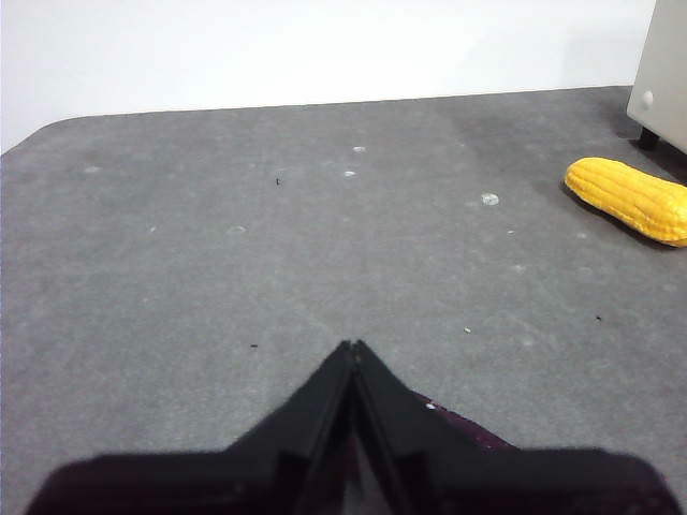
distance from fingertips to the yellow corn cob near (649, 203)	33.9 cm.
